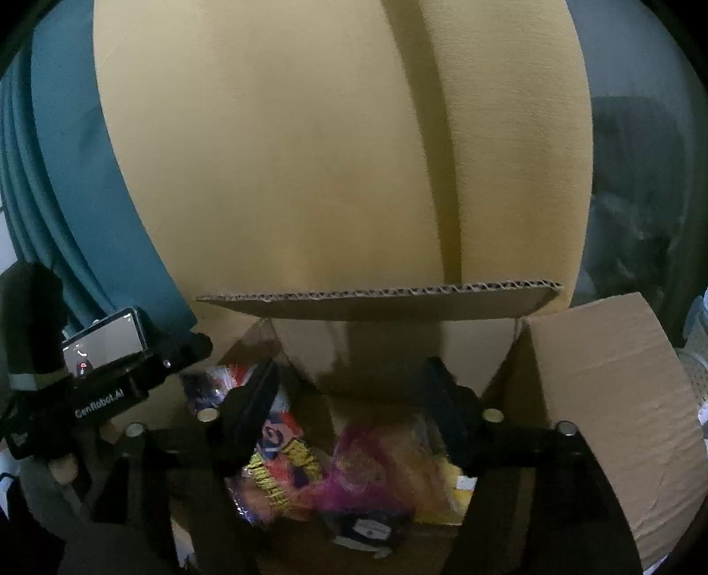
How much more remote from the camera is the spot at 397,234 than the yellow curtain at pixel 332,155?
Close to 0.036m.
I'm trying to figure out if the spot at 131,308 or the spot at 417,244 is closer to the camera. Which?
The spot at 417,244 is in front.
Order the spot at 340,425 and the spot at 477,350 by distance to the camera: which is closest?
The spot at 477,350, by the look of it.
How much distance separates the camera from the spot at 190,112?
The depth is 0.164m.
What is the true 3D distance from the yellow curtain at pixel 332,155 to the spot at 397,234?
Around 0.094m.
